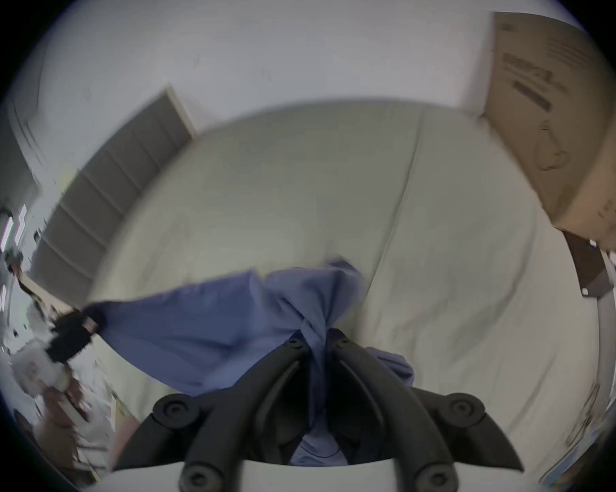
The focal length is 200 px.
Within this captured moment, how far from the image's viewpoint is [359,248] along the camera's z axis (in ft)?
0.923

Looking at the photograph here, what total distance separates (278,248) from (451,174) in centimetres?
38.5

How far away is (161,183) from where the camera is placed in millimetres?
668

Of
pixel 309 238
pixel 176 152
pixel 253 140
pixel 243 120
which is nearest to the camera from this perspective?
pixel 309 238

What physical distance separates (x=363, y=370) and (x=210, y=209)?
0.465 m

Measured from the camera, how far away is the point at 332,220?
0.320 meters

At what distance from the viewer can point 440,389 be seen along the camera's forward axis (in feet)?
0.500

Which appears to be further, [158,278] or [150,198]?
[150,198]

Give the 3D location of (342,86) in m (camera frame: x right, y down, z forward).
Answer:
(0.134, -0.657, 0.621)

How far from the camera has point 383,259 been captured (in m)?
0.263

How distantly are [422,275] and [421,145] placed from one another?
354mm

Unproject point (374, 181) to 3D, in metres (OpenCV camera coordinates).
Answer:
(0.127, -0.126, 0.350)

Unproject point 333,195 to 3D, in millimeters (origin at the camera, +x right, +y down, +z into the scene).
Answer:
(47, -95, 352)

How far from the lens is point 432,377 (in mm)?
165

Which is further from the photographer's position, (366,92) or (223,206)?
(366,92)

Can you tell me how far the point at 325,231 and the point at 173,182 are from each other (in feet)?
2.155

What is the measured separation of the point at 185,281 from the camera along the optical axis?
1.085ft

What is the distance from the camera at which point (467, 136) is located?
15.61 inches

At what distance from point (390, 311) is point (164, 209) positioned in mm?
672

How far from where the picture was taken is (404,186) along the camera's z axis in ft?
1.075

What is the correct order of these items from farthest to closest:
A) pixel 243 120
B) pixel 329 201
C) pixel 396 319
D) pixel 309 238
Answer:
pixel 243 120 > pixel 329 201 > pixel 309 238 > pixel 396 319

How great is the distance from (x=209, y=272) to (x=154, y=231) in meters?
0.325

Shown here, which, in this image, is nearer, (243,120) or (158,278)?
(158,278)
